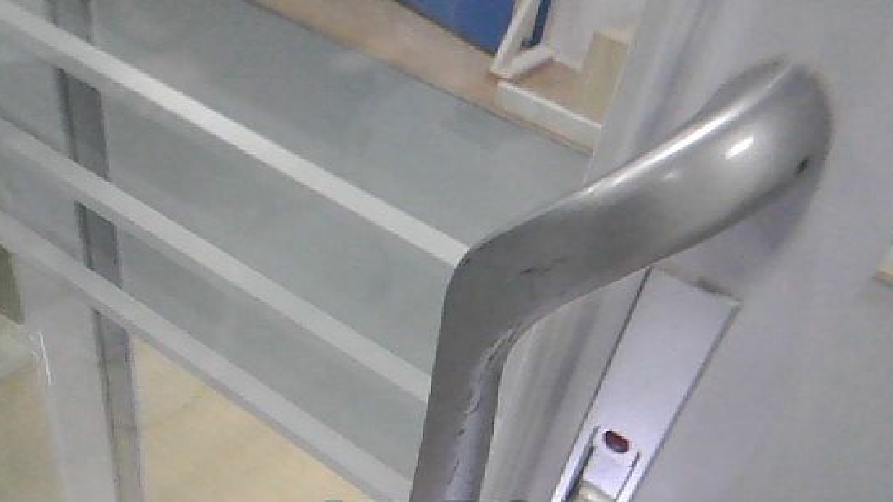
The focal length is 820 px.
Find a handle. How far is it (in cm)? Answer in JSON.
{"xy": [608, 189], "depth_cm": 19.9}
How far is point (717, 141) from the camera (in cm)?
19.6
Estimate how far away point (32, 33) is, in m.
0.392
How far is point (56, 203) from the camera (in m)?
0.441
